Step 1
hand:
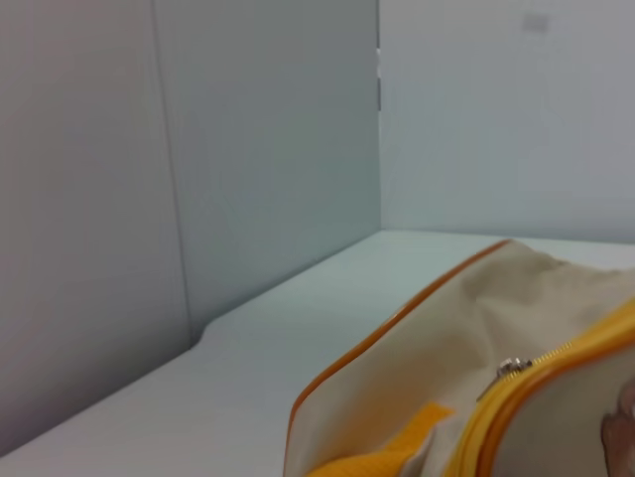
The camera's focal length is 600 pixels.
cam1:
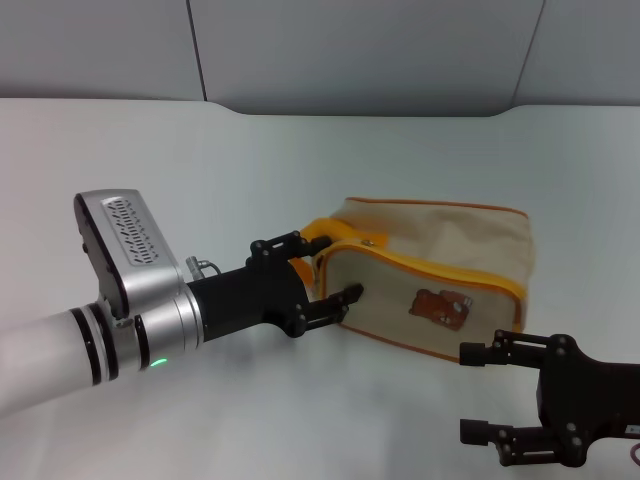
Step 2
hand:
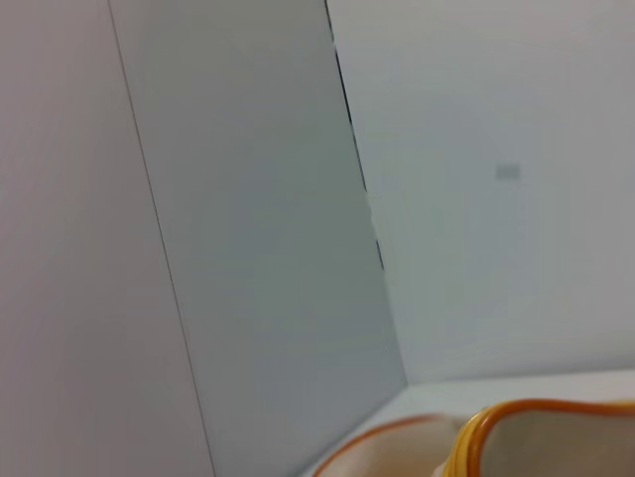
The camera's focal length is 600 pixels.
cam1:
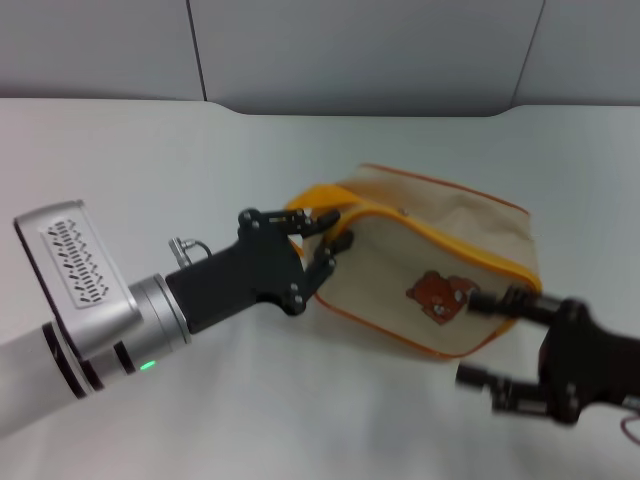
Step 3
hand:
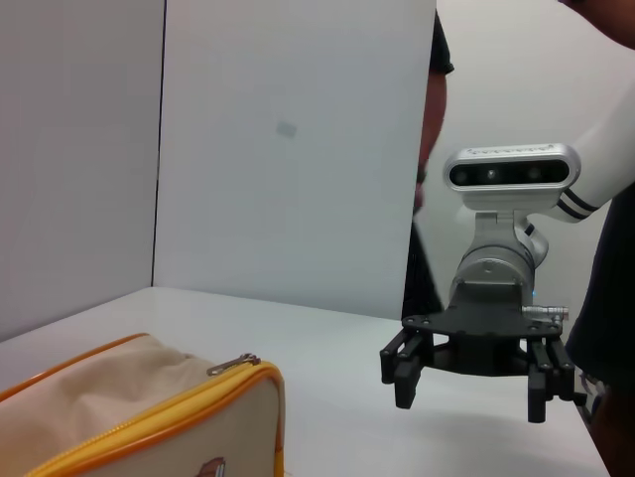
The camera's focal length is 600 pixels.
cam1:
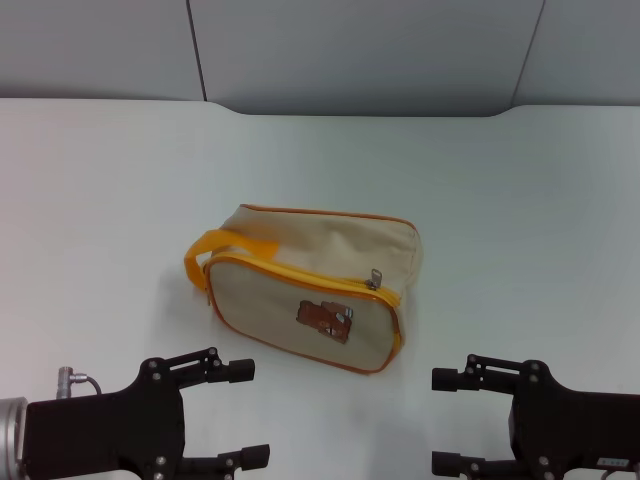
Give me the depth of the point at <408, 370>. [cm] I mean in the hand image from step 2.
95.2 cm.
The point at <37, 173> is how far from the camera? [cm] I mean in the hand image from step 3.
72.0 cm.
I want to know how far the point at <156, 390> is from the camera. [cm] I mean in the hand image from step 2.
53.2 cm.
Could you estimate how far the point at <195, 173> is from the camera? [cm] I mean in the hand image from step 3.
99.9 cm.
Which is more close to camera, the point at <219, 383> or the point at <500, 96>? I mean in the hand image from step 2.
The point at <219, 383>.
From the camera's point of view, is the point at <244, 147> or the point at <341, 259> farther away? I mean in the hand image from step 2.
The point at <341, 259>.
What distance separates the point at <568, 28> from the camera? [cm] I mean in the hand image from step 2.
78.9 cm.
